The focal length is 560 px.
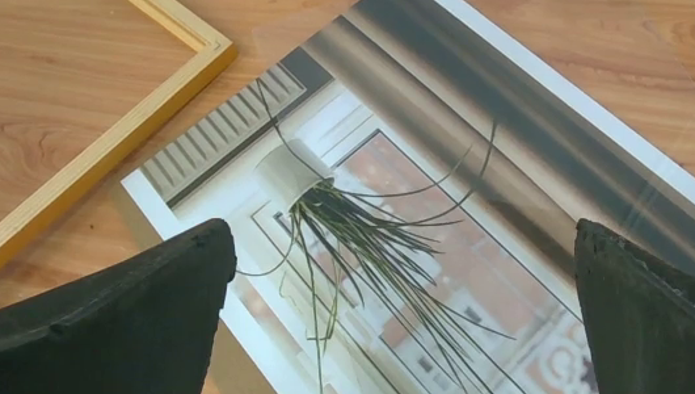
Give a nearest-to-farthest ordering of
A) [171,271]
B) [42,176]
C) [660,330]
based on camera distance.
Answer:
[660,330] → [171,271] → [42,176]

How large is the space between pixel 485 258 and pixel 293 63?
8.71 inches

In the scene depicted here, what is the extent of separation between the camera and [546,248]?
0.361 metres

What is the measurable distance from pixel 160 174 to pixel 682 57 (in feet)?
1.340

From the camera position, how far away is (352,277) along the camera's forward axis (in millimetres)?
382

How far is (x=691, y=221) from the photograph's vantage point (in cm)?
34.8

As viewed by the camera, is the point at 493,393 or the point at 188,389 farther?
the point at 493,393

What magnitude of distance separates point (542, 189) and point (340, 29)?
8.39 inches

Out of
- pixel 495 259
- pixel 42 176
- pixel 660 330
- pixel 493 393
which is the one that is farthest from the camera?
pixel 42 176

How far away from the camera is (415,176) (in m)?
0.401

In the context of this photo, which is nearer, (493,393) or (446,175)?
(493,393)

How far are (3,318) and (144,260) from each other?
0.097 ft

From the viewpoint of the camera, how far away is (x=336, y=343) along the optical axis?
0.368 meters

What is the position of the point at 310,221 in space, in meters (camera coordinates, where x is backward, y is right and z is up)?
(-0.404, -0.025, -0.017)

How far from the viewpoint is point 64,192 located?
0.424 metres

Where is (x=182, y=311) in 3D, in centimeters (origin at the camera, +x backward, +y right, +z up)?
(-12.5, -3.4, -2.4)

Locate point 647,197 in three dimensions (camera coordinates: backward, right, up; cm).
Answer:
(-36.1, 20.4, -0.1)

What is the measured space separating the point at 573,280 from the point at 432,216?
103 millimetres

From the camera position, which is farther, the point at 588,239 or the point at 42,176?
the point at 42,176

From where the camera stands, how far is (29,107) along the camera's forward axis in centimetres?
49.9

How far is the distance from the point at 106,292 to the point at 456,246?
297 mm

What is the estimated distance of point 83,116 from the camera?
48.4 cm

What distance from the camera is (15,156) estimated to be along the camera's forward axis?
0.482 meters
